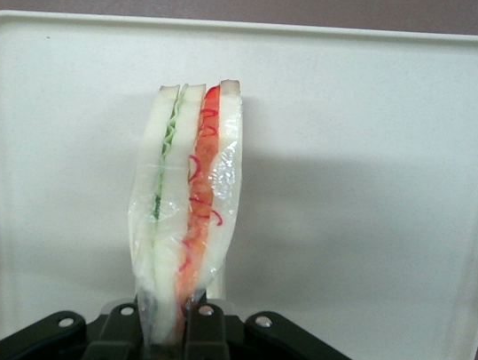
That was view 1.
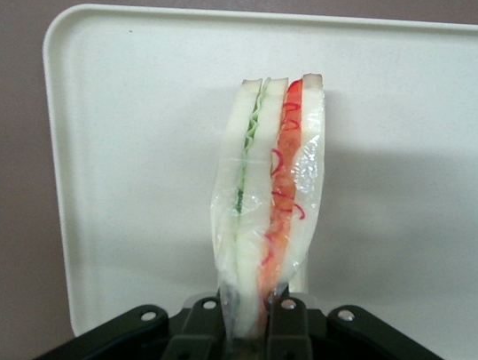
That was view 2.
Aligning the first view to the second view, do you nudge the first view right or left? right
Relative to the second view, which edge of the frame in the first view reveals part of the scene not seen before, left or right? right
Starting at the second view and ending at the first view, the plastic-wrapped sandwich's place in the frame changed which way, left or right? left
